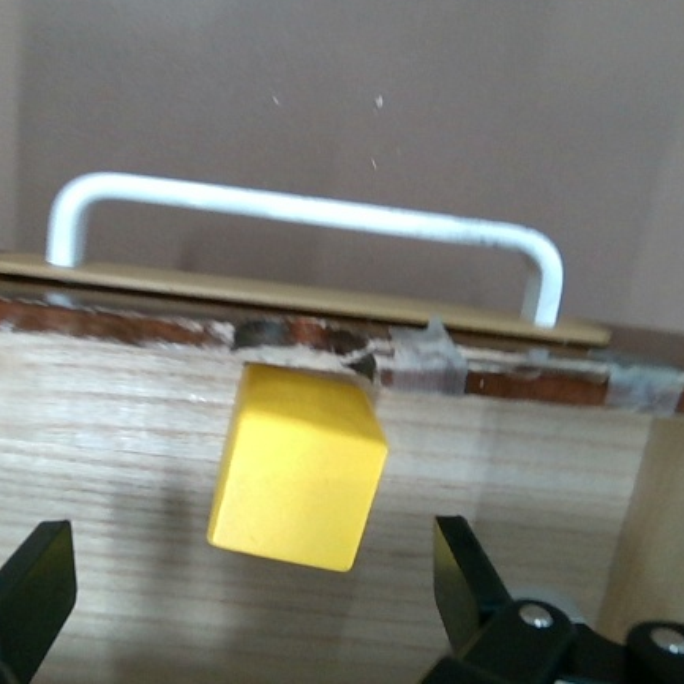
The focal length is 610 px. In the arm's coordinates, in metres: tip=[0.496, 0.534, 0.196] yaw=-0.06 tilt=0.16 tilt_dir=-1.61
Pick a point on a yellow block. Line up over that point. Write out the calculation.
Yellow block: at (299, 463)
Spot straight below the gripper: (257, 487)
Gap right in the image ≈ 0.013 m
Gap up in the image ≈ 0.008 m
Image right, in the arm's axes = (cos(yaw), sin(yaw)) = (cos(-0.06), sin(-0.06)) = (0.998, -0.060)
Image up, in the arm's axes = (-sin(yaw), cos(yaw)) = (0.060, 0.998)
Move = gap right · image right + gap up · image up = 0.013 · (0.998, -0.060) + 0.008 · (0.060, 0.998) = (0.013, 0.007) m
New position = tip + move = (0.496, 0.534) + (0.013, 0.007) = (0.509, 0.541) m
Distance to move = √(0.013² + 0.007²) = 0.015 m
Lined up before the move (within 0.02 m)? 0.015 < 0.02, so yes
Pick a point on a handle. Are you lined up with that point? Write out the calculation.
Handle: at (307, 218)
Spot straight below the gripper: (257, 487)
Gap right in the image ≈ 0.016 m
Gap up in the image ≈ 0.077 m
Image right, in the arm's axes = (cos(yaw), sin(yaw)) = (cos(-0.06), sin(-0.06)) = (0.998, -0.060)
Image up, in the arm's axes = (-sin(yaw), cos(yaw)) = (0.060, 0.998)
Move = gap right · image right + gap up · image up = 0.016 · (0.998, -0.060) + 0.077 · (0.060, 0.998) = (0.021, 0.076) m
New position = tip + move = (0.496, 0.534) + (0.021, 0.076) = (0.517, 0.610) m
Distance to move = √(0.021² + 0.076²) = 0.079 m
Lined up (within 0.02 m)? 0.079 ≥ 0.02, so no
